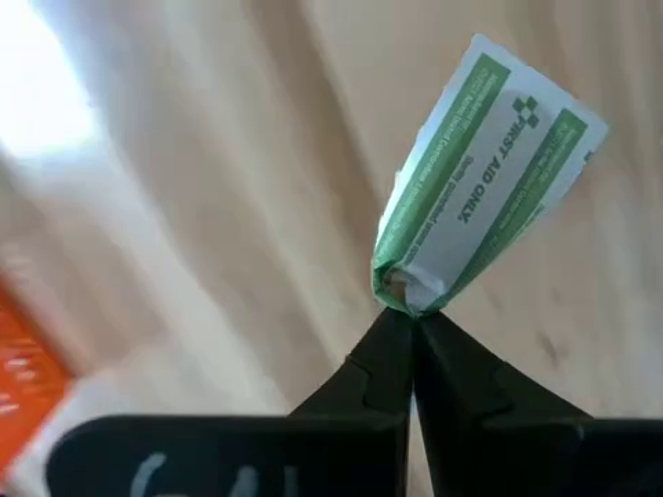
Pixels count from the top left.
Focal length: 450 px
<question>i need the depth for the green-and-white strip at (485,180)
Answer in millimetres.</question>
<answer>80 mm.</answer>
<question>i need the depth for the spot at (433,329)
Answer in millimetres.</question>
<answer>87 mm.</answer>
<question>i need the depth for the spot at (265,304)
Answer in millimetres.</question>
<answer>172 mm.</answer>
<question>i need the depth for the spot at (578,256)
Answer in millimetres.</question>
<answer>117 mm.</answer>
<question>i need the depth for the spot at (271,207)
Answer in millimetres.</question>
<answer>150 mm.</answer>
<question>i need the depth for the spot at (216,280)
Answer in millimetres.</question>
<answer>175 mm.</answer>
